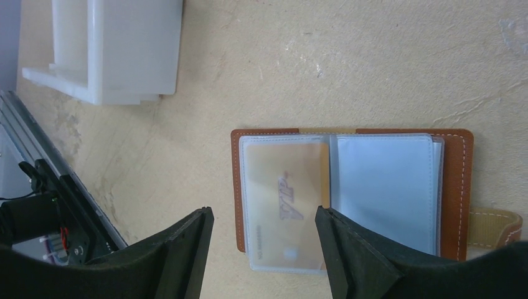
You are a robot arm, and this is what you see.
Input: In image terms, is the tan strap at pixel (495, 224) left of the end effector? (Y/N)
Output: N
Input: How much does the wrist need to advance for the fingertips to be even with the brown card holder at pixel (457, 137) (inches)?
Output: 0.6 inches
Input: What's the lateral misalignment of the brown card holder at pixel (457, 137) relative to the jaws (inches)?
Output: right 3.8 inches
